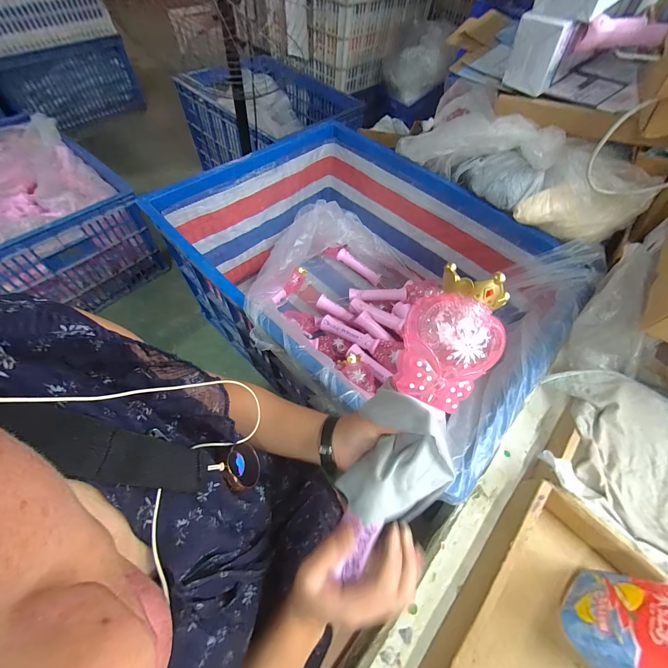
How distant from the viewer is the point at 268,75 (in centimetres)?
169.2

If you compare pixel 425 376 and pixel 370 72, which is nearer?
pixel 425 376

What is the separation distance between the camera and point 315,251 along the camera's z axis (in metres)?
0.960

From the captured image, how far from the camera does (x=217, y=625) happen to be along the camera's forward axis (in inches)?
8.80

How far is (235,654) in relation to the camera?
241 millimetres

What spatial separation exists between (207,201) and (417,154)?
55.3 centimetres

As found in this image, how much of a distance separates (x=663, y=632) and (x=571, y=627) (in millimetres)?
98

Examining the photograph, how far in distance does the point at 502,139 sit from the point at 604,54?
282 millimetres

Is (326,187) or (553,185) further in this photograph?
(326,187)

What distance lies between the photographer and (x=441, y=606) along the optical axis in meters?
0.352

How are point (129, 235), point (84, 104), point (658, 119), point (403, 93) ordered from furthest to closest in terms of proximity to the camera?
point (84, 104), point (403, 93), point (129, 235), point (658, 119)

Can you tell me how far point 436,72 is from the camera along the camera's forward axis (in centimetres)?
158.6

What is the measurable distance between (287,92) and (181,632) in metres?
2.246

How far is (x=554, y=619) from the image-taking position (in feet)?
1.153

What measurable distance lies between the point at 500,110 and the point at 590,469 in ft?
2.470

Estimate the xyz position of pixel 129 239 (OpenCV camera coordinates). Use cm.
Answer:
(-84.3, -39.0, 122.5)

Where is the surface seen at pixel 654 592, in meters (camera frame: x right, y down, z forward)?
(0.311, 0.251, 0.289)

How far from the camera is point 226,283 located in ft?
1.802

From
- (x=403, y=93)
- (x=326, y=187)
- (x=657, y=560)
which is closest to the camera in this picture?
(x=657, y=560)

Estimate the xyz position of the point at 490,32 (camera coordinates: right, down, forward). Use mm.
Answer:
(397, -765, 756)

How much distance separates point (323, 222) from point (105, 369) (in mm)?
806

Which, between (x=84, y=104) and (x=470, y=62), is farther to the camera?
(x=84, y=104)

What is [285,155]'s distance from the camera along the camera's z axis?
0.825 metres
